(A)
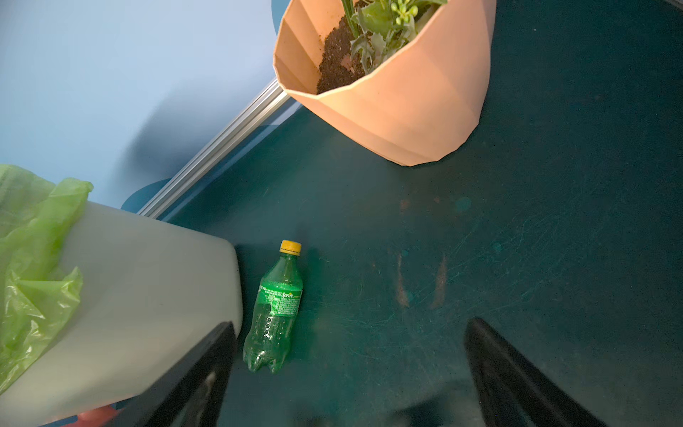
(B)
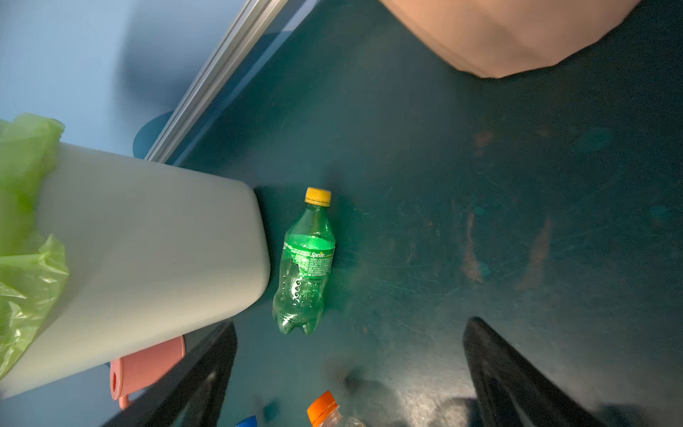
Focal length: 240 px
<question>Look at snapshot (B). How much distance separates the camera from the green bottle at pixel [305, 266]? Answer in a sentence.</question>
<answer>It's roughly 11 in from the lens.</answer>
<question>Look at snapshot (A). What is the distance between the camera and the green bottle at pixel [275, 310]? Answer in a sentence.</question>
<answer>The camera is 13 in from the green bottle at pixel [275, 310].</answer>
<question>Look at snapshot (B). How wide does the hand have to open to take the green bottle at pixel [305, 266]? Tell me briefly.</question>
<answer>Just about 2 in.</answer>
